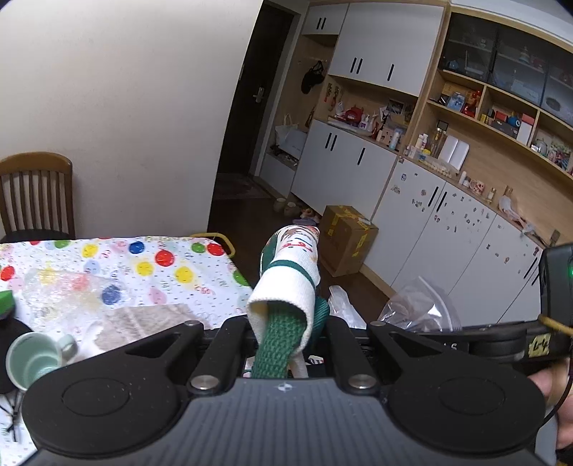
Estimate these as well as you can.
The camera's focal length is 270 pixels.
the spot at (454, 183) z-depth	4.7ft
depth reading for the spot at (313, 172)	7.8ft
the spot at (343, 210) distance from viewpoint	6.3ft
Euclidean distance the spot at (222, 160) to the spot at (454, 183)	7.7ft
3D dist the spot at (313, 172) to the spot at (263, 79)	4.2ft
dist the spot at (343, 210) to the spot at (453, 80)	4.3ft
